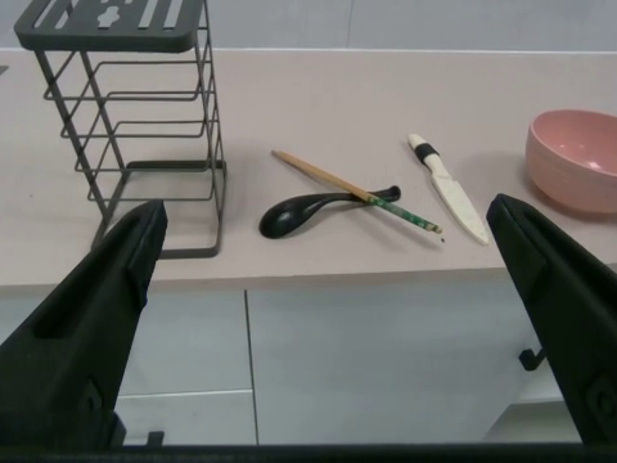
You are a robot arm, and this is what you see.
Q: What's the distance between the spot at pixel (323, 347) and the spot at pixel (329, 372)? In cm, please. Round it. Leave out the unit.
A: 6
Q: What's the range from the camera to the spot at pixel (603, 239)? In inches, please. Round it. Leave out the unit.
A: 17
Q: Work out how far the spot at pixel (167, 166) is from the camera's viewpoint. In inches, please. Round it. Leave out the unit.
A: 19
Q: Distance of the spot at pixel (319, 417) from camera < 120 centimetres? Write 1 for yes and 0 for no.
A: 1
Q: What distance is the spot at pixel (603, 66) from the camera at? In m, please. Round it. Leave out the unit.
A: 0.85
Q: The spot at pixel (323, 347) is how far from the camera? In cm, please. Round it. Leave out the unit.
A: 48
